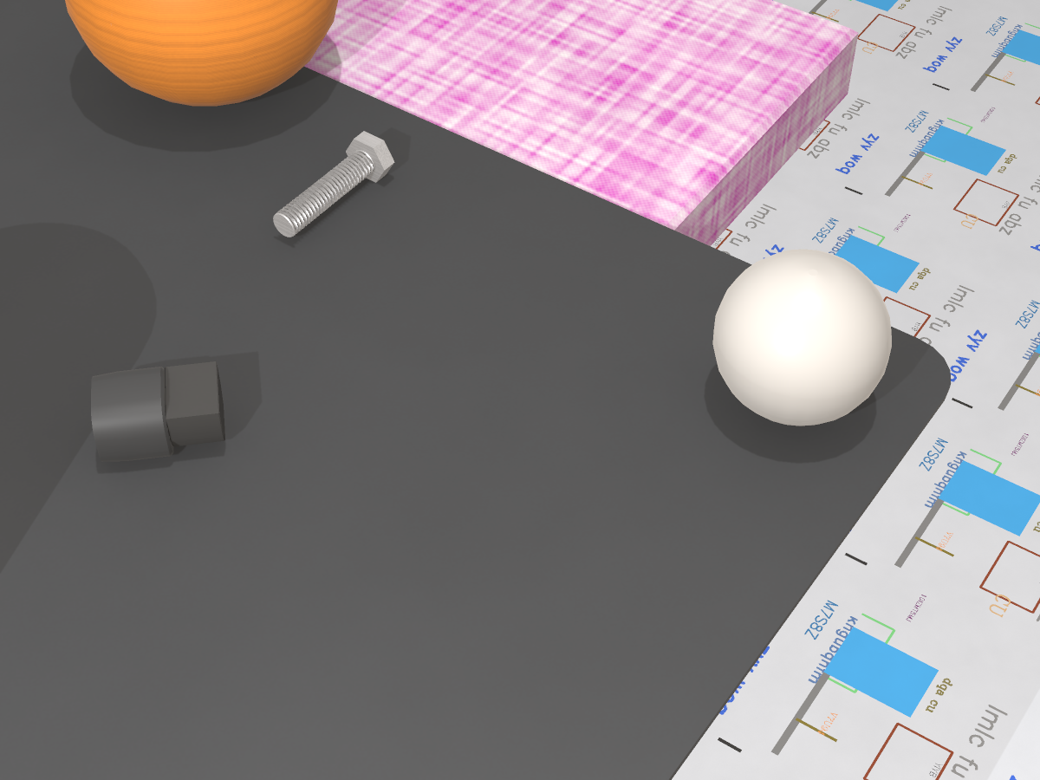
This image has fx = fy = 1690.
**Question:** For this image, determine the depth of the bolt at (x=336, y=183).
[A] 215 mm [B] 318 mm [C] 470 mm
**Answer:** [C] 470 mm

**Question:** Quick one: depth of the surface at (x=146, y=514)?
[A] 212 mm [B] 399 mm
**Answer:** [B] 399 mm

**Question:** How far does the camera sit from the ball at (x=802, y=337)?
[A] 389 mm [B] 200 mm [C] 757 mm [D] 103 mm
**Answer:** [A] 389 mm

